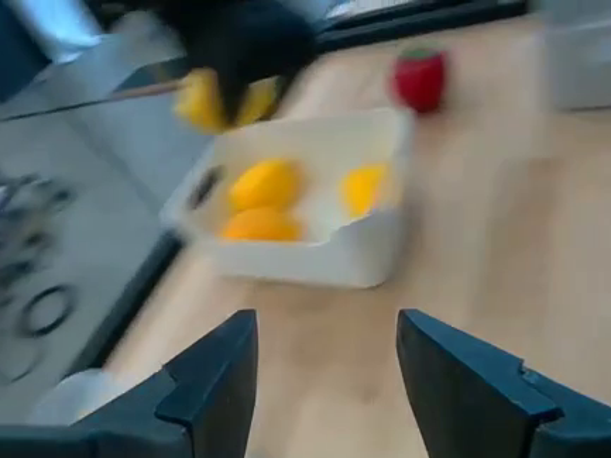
Input: Swinging the camera right or left would put the red tomato seen at 418,76 closer to the centre of view. Which is it?
Output: right
Input: Which image direction, right or left, takes a centred tool away from the red tomato seen at 418,76?
Output: left
Input: If you rescaled a life-size picture of the red tomato seen at 418,76 to the real size of the white basket seen at 346,252, would it get bigger?
Output: yes
